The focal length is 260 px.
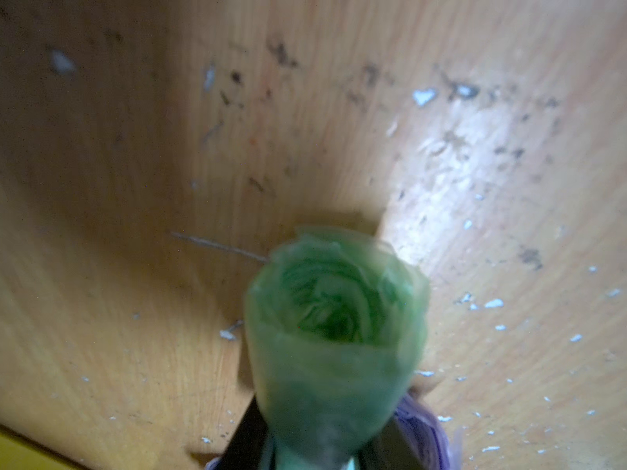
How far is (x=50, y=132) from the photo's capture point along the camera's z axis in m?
0.059

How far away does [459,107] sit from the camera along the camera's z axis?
5.3 cm

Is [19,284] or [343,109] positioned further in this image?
[19,284]

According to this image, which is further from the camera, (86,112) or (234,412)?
(234,412)

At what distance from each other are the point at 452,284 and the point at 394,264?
0.021m

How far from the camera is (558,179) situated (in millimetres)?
60

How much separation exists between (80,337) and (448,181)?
0.482ft

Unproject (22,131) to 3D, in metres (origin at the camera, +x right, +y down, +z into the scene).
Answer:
(-0.068, -0.022, 0.059)

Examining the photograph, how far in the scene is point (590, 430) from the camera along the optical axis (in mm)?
132

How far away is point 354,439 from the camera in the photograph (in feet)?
0.221

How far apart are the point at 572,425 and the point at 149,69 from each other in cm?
21.1

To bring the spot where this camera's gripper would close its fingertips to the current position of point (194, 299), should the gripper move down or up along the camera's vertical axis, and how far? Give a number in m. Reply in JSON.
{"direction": "up", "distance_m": 0.029}

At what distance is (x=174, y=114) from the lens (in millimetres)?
56

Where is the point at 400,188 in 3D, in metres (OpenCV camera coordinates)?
(0.021, -0.010, 0.063)

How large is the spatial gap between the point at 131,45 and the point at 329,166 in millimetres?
44

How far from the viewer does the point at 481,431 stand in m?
0.139

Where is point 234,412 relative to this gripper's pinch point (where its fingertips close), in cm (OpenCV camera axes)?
(-4.2, 4.0, 4.7)

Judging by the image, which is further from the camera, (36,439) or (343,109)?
(36,439)

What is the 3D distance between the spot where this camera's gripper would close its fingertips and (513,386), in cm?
8.7

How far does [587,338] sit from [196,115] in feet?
0.449

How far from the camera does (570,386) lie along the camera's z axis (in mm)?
110

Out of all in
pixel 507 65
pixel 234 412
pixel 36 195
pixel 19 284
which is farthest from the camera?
pixel 234 412

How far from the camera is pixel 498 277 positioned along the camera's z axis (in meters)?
0.078

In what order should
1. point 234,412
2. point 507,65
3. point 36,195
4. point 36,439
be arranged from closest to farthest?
point 507,65
point 36,195
point 234,412
point 36,439

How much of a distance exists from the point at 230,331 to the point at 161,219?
0.161 feet

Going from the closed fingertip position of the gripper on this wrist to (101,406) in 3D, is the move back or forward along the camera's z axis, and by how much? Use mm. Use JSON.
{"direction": "forward", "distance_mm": 52}

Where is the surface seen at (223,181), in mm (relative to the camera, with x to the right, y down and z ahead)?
(-22, -12, 64)
